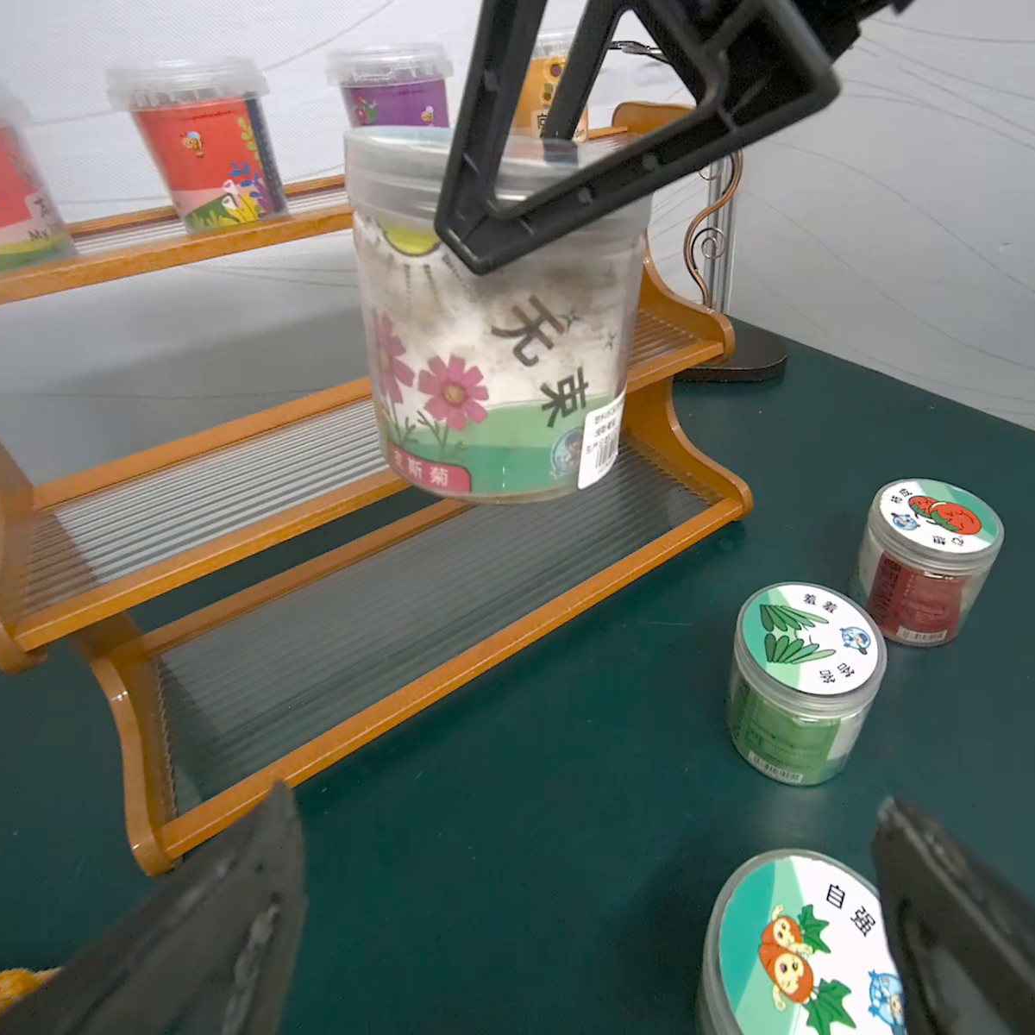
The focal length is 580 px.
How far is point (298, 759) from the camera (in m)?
0.372
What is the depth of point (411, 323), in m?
0.165
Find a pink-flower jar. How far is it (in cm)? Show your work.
Pixel: (498, 357)
Edge pixels: (361, 302), (631, 337)
Span in the image = sqrt((631 - 361)^2 + (337 - 302)^2) = 272 px
Physical span: about 8.1 cm
Distance from the camera = focal length * physical span / span in the image = 580 * 8.1 / 272 = 17.3 cm
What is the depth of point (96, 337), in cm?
50.9
